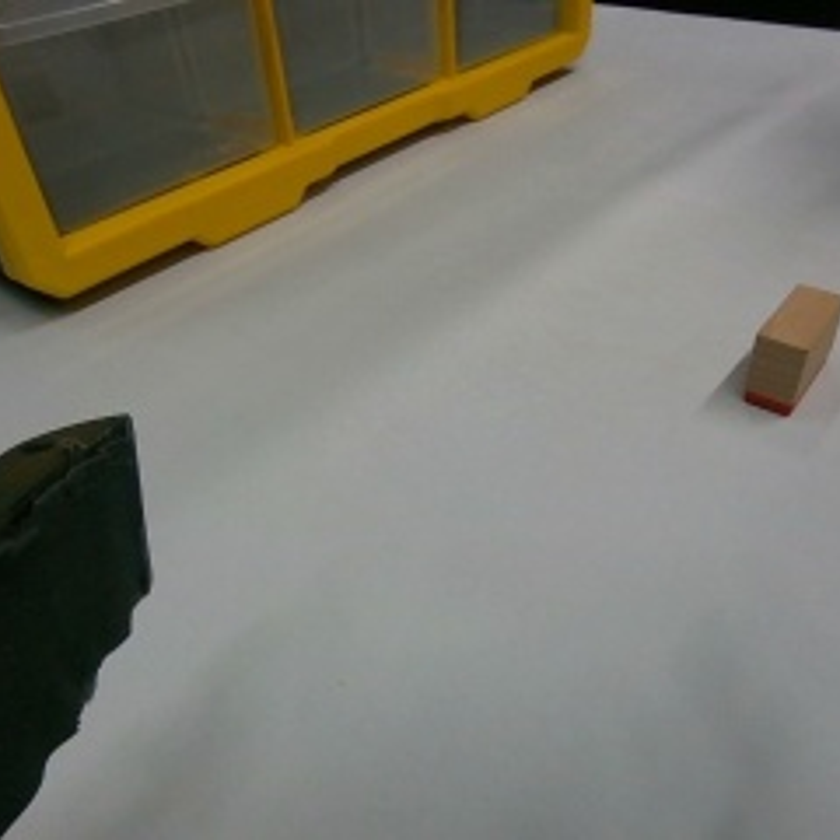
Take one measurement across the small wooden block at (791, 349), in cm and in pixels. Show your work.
True size ≈ 3.9 cm
Opposite edges: (770, 406), (814, 288)
Size in pixels = √((814 - 770)² + (406 - 288)²) = 126 px
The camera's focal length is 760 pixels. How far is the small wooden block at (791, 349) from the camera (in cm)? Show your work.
Depth = focal length × true size / size in pixels = 760 × 3.9 / 126 = 23.5 cm
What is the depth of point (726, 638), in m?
0.17
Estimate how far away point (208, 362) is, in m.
0.26
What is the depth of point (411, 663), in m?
0.17
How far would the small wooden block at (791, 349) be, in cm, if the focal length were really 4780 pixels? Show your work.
Depth = focal length × true size / size in pixels = 4780 × 3.9 / 126 = 148.0 cm
